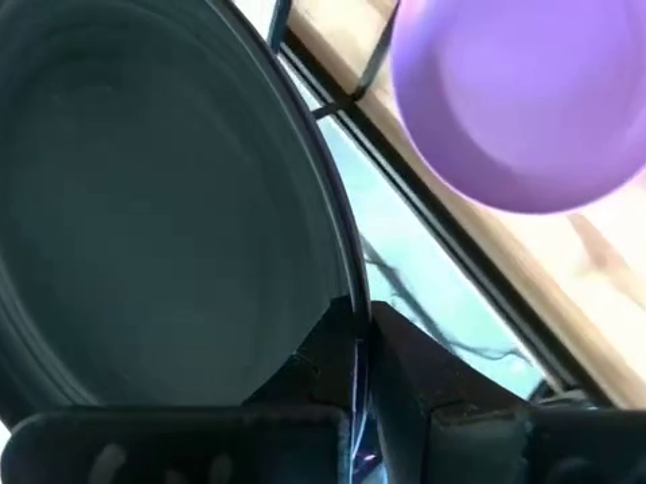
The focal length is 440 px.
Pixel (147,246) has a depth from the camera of 6 inches.
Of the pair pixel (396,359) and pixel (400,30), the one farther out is pixel (400,30).
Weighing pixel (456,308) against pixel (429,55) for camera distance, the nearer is pixel (429,55).
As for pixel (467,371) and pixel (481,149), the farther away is pixel (481,149).
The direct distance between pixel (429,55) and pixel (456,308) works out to 60 inches.
